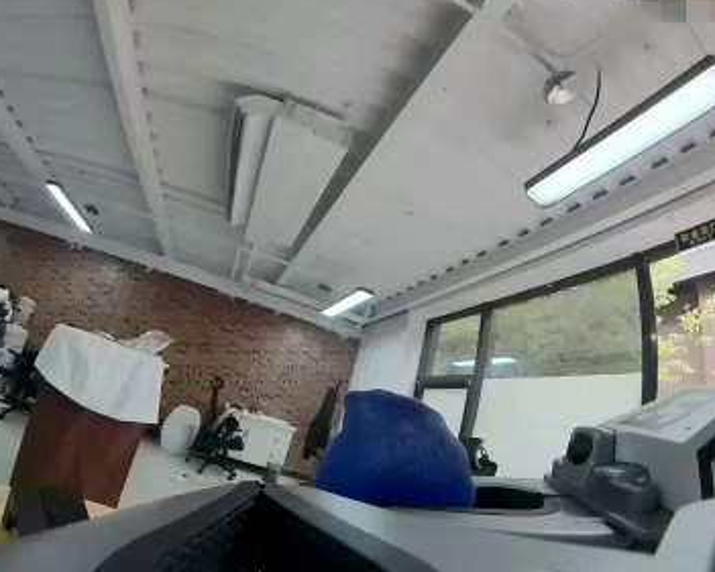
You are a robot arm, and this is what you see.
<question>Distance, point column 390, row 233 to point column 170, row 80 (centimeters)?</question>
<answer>About 230.6 cm.</answer>
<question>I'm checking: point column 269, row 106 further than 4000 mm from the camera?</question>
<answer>No</answer>
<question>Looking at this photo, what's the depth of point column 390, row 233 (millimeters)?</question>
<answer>It's roughly 3152 mm from the lens.</answer>
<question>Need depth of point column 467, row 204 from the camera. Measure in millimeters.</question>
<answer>2599 mm from the camera.</answer>
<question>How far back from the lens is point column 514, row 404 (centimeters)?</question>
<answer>Somewhere near 273.8 cm.</answer>
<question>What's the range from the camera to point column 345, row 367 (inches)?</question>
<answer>193.8 in.</answer>
